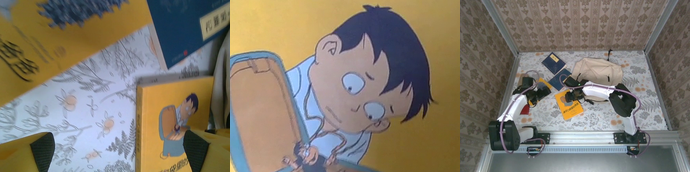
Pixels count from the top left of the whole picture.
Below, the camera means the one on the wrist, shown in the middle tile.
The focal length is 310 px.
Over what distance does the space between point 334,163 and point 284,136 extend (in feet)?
0.071

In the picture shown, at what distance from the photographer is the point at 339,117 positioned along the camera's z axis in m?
0.109

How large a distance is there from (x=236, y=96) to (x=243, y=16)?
0.030 meters

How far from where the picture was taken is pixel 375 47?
10.2 cm

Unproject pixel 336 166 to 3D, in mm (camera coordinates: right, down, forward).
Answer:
(-3, 29, 111)

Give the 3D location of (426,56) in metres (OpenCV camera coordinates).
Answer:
(0.026, -0.009, 0.096)

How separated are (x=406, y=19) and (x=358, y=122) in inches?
1.47

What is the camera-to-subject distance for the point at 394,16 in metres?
0.099

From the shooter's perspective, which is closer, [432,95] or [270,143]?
[432,95]

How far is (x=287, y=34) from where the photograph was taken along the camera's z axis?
0.113 meters

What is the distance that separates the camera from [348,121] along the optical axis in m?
0.108

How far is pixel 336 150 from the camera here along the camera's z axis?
0.111m

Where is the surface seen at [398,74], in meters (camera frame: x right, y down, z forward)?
(0.017, -0.004, 0.100)

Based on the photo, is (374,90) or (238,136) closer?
(374,90)

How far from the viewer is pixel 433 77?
9.6 cm

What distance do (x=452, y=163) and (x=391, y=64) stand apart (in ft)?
0.127

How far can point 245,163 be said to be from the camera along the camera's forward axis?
0.411ft

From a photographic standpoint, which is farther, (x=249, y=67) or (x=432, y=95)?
(x=249, y=67)

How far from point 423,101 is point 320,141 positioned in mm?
40

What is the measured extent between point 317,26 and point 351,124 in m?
0.035

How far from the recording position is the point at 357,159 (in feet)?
0.354
